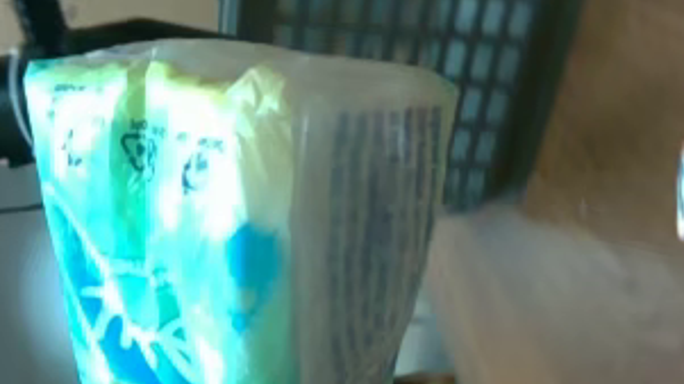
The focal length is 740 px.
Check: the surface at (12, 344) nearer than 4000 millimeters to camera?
Yes.

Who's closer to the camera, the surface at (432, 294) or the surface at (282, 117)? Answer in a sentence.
Checking the surface at (432, 294) against the surface at (282, 117), the one with less depth is the surface at (282, 117).

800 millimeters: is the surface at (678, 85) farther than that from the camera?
No.

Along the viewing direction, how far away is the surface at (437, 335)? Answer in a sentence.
The camera is separated from the surface at (437, 335) by 816 millimeters.

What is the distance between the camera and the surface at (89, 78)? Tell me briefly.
The camera depth at the surface at (89, 78) is 83 millimeters.

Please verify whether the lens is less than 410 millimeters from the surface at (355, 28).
No.

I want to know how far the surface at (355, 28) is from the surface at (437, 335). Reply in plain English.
Straight-line distance, the surface at (355, 28) to the surface at (437, 335): 394 millimeters.

